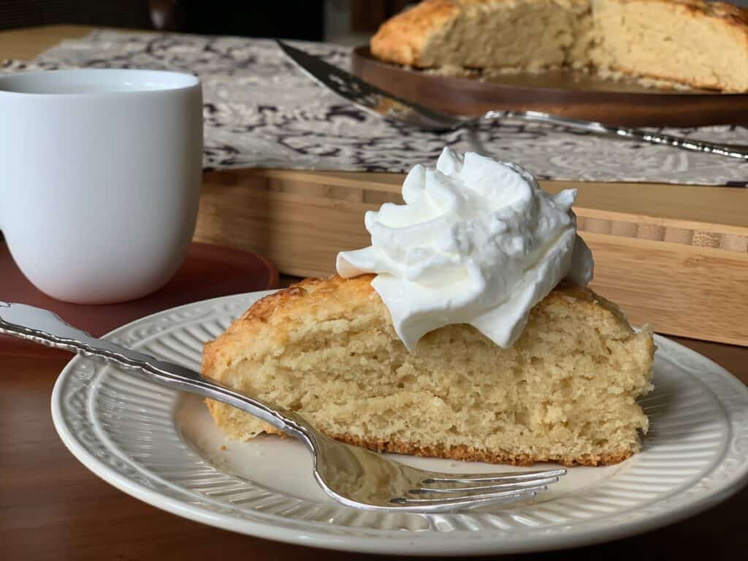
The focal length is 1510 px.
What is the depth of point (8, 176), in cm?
51.7
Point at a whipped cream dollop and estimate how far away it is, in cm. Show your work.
Location: (469, 249)
Endpoints: (339, 272), (574, 231)
Apparent size = sqrt((574 - 339)**2 + (272 - 231)**2) = 239 px
Real size ~ 6.6 cm
Distance = focal length * real size / apparent size = 1510 * 6.6 / 239 = 41.7 cm
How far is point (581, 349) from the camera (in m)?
0.43
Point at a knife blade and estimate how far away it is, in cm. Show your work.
Location: (361, 90)
Endpoints: (275, 40), (450, 128)
Apparent size = sqrt((450 - 275)**2 + (128 - 40)**2) = 196 px
Real size ~ 9.5 cm
Distance = focal length * real size / apparent size = 1510 * 9.5 / 196 = 73.2 cm
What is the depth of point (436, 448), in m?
0.44
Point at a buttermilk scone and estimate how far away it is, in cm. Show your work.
Location: (449, 332)
Endpoints: (207, 347), (648, 329)
Apparent size = sqrt((648 - 207)**2 + (347 - 329)**2) = 441 px
Real size ~ 12.7 cm
Distance = focal length * real size / apparent size = 1510 * 12.7 / 441 = 43.5 cm
